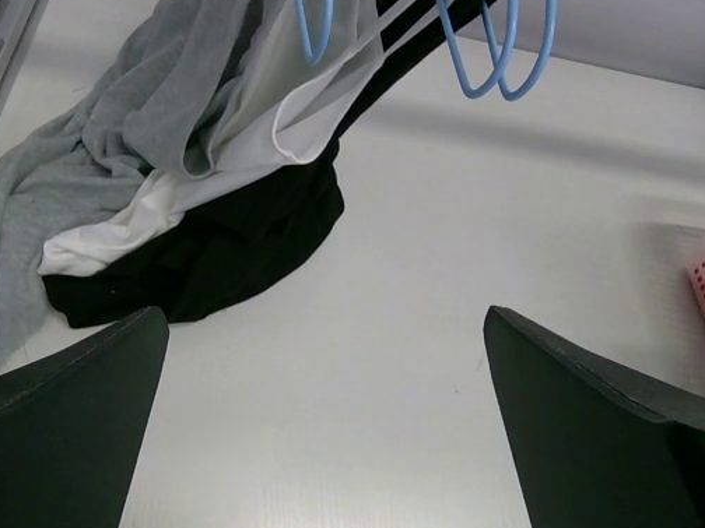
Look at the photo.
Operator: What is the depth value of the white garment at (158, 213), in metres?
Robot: 0.432 metres
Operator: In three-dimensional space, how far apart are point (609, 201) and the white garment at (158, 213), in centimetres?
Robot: 52.2 centimetres
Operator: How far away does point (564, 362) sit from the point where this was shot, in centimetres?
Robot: 10.4 centimetres
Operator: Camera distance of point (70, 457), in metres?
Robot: 0.095 metres
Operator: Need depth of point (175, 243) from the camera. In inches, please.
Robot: 16.6 inches
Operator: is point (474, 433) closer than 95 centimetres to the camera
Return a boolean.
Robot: true
